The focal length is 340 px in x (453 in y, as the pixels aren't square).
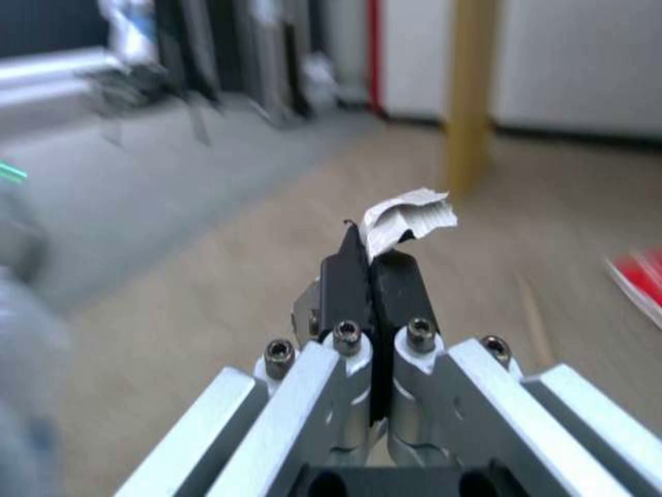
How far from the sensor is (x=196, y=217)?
3.596 feet

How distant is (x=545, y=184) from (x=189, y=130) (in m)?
1.88

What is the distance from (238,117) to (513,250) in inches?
72.74

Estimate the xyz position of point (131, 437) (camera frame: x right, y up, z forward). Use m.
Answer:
(-0.312, -0.223, 0.515)

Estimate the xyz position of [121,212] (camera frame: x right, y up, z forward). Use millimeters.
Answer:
(-764, 94, 1201)

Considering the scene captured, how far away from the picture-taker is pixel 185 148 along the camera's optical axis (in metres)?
1.74

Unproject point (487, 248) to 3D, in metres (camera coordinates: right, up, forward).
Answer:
(0.368, -0.003, 0.782)

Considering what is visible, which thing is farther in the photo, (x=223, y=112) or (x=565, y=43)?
(x=223, y=112)

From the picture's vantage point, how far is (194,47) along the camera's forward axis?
8.034 ft

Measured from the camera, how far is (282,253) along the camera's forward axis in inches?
34.40

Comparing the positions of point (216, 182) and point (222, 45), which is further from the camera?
point (222, 45)

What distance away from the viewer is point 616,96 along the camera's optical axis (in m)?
1.14

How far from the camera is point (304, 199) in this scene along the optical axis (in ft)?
3.61

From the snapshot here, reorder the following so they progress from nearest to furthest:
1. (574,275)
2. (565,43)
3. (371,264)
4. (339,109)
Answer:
(371,264)
(574,275)
(565,43)
(339,109)

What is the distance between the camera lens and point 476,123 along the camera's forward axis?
3.533 ft

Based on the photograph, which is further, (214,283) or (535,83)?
(535,83)

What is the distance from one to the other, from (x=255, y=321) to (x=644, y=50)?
1363 millimetres

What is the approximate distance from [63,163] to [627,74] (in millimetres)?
2523

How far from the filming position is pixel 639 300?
588 millimetres

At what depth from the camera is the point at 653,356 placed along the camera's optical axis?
0.52m

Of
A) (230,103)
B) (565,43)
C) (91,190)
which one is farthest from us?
(230,103)

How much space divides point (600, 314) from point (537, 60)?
94.5 centimetres

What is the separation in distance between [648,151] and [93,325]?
1.66m
